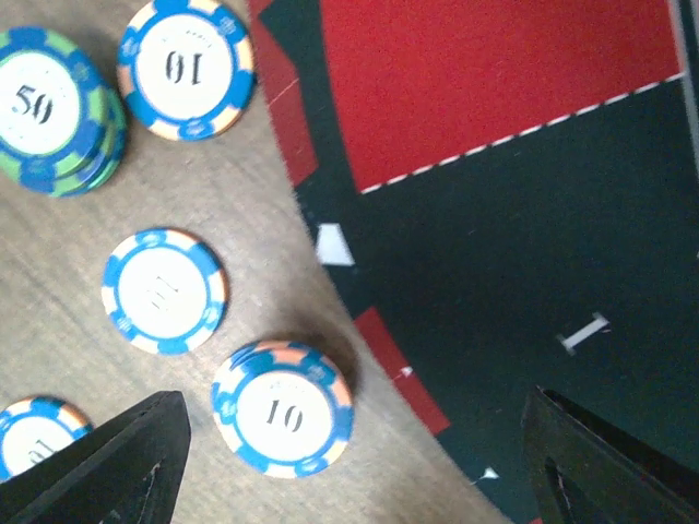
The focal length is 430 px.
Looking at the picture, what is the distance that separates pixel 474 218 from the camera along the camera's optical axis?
0.391 ft

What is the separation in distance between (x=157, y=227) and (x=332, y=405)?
76 millimetres

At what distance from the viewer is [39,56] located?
11.4 centimetres

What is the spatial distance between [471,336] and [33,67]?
0.143 m

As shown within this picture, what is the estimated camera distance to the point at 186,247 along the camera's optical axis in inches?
5.09

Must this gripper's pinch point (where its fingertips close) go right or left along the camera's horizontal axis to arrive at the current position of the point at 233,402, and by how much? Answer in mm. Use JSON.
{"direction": "left", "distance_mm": 35}

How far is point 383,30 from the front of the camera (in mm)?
114

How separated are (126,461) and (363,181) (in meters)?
0.086

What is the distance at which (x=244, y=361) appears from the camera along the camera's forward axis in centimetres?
12.6

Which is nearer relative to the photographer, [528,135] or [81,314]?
[528,135]

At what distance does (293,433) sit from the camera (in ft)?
0.413

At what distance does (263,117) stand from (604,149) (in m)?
0.094

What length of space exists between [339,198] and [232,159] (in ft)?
0.113

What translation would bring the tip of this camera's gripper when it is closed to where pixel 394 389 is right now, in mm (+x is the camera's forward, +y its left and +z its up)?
(37, -13, -5)

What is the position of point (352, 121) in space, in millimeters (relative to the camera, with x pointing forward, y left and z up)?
(118, -1, 39)

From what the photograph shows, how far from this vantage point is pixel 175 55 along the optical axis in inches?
4.75

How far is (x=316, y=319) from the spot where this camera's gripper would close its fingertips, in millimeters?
42

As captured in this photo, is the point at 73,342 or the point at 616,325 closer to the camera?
the point at 616,325

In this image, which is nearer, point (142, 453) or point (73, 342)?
point (142, 453)

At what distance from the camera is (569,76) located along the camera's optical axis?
0.111 metres

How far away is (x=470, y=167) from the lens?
0.117m

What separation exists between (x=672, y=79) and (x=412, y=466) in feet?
0.434

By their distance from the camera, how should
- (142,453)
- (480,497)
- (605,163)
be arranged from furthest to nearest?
(480,497), (605,163), (142,453)

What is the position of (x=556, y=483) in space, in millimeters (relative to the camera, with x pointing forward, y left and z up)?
(81, -40, -42)

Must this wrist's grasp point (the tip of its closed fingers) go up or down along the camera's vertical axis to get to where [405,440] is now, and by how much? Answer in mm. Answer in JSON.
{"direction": "down", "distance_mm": 22}

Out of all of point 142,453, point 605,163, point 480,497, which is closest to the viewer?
point 142,453

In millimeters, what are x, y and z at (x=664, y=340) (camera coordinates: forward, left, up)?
(119, -90, -22)
